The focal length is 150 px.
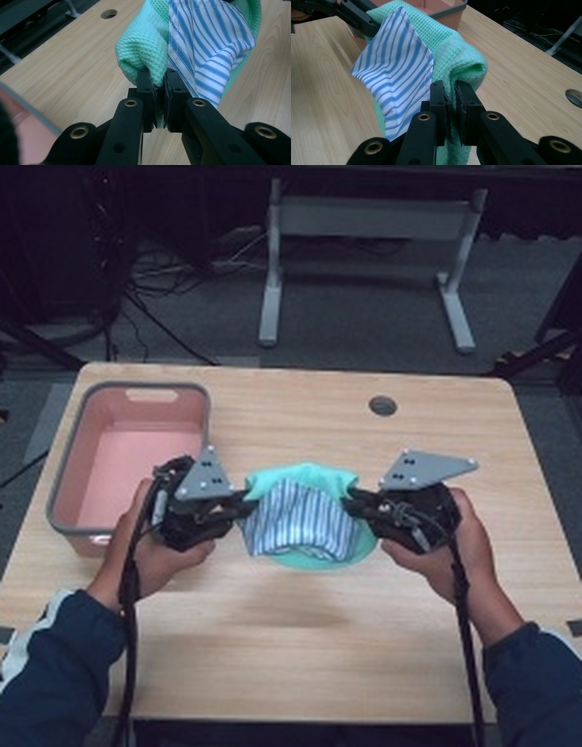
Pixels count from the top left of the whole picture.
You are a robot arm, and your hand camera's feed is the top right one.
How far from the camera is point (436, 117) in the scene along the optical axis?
0.073 meters

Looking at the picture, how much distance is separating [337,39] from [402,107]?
349 mm

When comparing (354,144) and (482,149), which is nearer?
(482,149)

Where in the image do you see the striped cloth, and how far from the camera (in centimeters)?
(397, 75), 14.0 centimeters

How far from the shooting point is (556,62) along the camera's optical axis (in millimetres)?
382

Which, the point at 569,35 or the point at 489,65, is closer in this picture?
the point at 489,65

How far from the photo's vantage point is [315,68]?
301 mm

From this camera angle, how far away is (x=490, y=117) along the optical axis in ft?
0.224

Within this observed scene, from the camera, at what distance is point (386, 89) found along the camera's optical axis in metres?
0.133

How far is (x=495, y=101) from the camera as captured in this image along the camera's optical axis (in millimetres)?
292

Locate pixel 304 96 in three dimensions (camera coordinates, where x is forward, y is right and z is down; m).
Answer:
(0.263, -0.234, 0.024)

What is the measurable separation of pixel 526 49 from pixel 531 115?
20.8 centimetres

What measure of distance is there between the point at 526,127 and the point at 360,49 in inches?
14.91

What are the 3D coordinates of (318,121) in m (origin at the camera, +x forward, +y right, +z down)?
(0.237, -0.188, 0.063)

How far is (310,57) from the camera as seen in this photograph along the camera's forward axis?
31.9 centimetres

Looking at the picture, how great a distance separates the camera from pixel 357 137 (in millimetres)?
228

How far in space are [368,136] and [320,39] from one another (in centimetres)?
28.3

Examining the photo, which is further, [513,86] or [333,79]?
[513,86]
